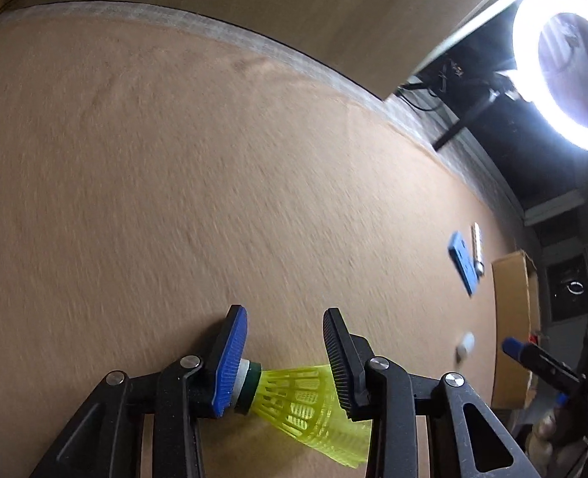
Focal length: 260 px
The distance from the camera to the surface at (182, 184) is 13.5 cm.
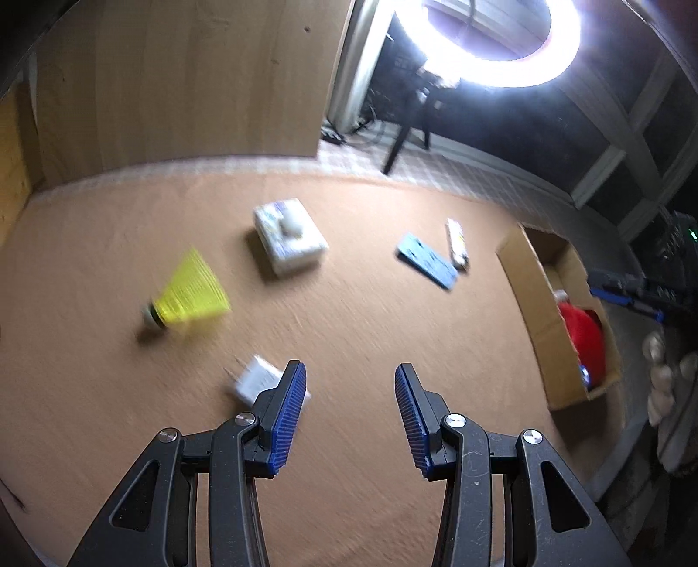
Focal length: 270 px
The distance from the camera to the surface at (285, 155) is 36.2 cm.
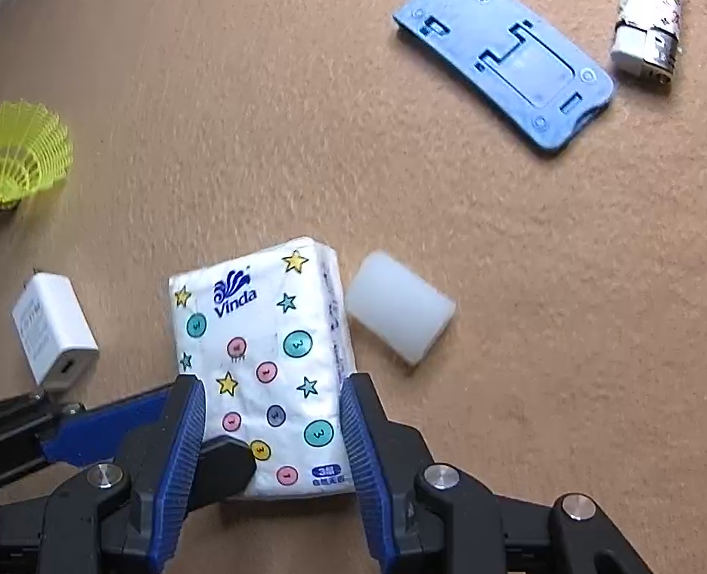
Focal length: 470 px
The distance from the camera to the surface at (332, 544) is 14.2 cm.
